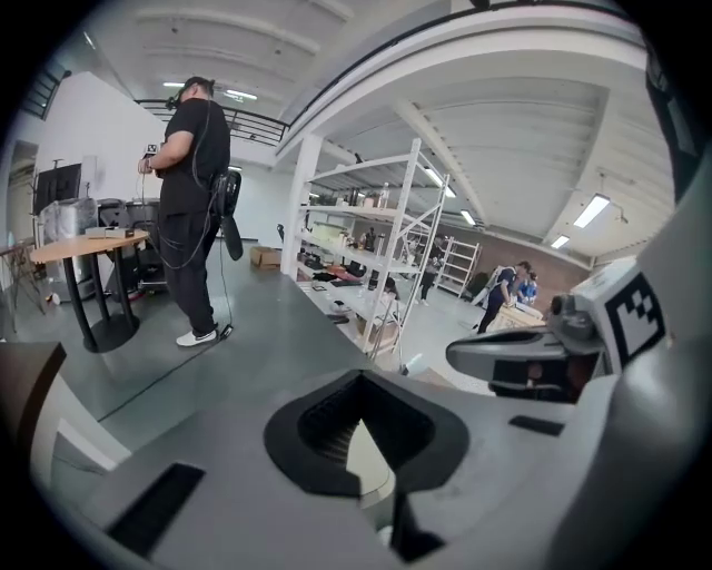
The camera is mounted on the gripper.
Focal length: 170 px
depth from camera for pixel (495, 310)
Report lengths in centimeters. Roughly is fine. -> 232 centimeters.
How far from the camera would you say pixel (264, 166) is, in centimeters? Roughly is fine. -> 400 centimeters.
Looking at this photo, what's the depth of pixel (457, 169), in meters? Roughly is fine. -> 2.25 meters.
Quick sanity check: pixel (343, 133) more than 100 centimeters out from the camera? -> Yes.
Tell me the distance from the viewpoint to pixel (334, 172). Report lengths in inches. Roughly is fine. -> 64 inches.
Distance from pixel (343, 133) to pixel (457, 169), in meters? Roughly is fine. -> 1.99 meters.
